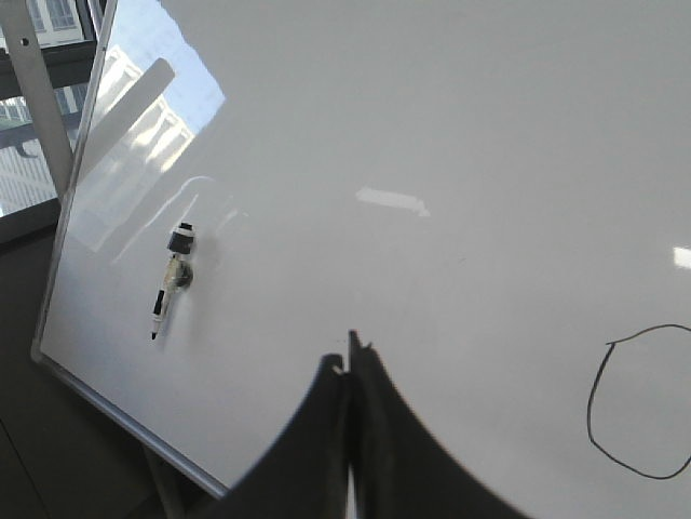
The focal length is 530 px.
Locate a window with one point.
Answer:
[12,112]

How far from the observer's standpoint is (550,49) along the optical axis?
1.350ft

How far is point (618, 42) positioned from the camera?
15.15 inches

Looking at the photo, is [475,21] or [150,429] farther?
[150,429]

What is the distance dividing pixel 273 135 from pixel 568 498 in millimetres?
422

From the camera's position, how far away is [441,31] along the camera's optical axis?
466mm

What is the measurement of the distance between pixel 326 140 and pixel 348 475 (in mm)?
463

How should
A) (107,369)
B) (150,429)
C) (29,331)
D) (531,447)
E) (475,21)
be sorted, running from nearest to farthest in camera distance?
(531,447) → (475,21) → (150,429) → (107,369) → (29,331)

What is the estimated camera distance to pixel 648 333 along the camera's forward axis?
35.9 cm

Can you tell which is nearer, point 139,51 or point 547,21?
point 547,21

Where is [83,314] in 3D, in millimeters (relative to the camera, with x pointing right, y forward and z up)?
(-360, 746, -93)

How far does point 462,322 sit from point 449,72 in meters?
0.21

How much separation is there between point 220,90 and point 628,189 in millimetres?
445

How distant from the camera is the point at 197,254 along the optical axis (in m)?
0.62

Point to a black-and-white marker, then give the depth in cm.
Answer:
(172, 279), 60.7 cm

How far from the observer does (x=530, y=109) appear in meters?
0.42

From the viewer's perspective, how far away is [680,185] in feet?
1.17

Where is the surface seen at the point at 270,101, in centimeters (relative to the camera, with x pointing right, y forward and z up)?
(-7.7, 57.4, 15.7)

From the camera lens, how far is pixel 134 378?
0.67m
